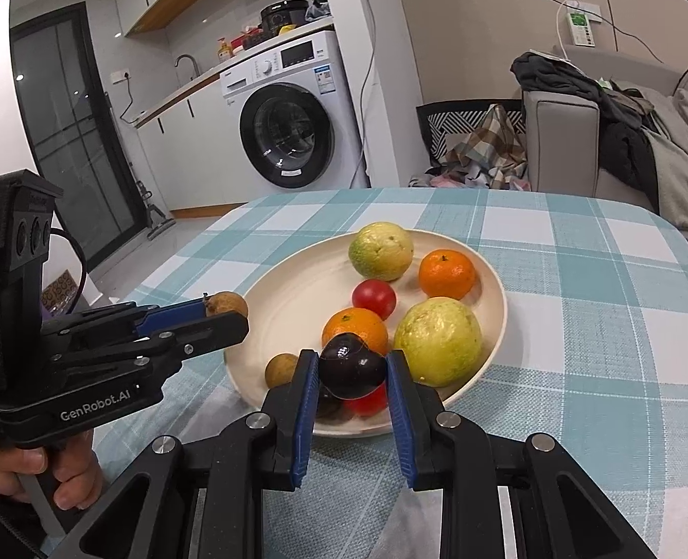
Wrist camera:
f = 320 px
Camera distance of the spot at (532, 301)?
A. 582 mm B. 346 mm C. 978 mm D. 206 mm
D.
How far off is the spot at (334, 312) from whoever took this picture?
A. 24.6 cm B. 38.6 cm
A.
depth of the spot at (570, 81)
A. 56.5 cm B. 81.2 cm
A.
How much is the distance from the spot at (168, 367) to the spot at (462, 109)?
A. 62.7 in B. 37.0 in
A.
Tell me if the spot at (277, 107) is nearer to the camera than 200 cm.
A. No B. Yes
B.
